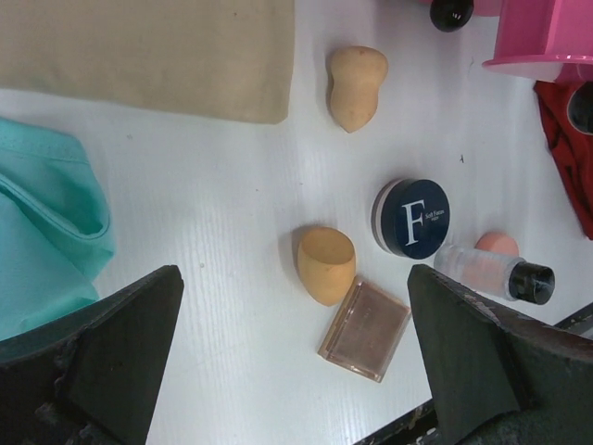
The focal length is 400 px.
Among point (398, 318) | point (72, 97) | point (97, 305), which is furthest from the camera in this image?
point (398, 318)

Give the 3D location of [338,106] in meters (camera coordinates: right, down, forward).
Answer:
(0.029, -0.079, 0.272)

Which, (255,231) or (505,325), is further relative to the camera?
(255,231)

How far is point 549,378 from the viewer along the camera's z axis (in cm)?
6.7

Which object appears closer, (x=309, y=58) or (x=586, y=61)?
(x=586, y=61)

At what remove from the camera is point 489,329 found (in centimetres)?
8.8

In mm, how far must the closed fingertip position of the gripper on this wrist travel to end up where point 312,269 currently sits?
113

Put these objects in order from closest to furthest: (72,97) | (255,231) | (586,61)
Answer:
1. (586,61)
2. (72,97)
3. (255,231)

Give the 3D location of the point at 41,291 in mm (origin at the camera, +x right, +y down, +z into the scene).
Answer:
(-111, 30, 174)

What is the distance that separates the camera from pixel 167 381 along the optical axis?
0.247 meters

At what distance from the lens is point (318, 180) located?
0.950 ft

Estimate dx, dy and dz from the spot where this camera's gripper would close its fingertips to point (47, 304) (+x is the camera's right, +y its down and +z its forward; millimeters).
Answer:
(-107, 17, 24)

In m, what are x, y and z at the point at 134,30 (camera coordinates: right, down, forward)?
(-0.081, -0.097, 0.201)

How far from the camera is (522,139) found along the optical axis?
414 mm

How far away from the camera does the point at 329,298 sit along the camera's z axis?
272 mm

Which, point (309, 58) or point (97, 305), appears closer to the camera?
point (97, 305)

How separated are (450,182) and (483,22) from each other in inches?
5.89

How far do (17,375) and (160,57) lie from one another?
187mm

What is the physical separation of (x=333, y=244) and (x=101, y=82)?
0.542 ft

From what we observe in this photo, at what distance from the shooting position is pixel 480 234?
1.295 ft

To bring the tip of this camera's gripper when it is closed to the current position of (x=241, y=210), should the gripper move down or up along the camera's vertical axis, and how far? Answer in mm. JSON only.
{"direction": "up", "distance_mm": 27}

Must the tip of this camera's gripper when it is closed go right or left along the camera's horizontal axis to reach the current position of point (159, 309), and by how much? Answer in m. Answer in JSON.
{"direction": "left", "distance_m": 0.041}

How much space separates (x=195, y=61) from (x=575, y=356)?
215mm

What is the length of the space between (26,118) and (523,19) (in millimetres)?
241

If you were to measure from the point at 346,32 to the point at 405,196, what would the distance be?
126mm

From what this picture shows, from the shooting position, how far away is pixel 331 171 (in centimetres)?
29.5

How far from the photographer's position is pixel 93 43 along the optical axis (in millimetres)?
193
